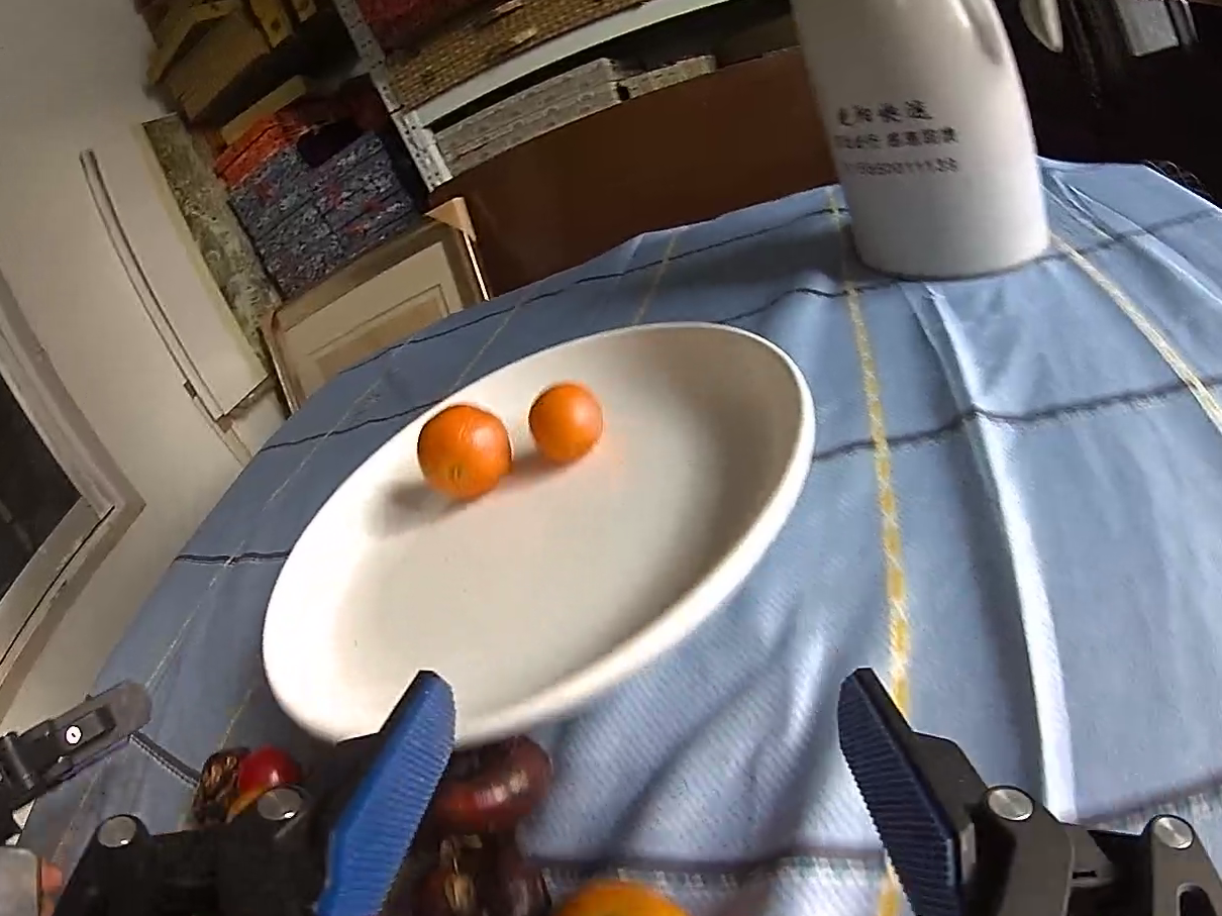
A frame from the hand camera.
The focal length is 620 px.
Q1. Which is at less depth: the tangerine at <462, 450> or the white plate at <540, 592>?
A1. the white plate

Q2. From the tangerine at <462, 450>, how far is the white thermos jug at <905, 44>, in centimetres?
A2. 32.6 cm

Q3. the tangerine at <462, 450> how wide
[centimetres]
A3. 4.7 cm

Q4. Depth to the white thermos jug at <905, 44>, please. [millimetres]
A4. 247 mm

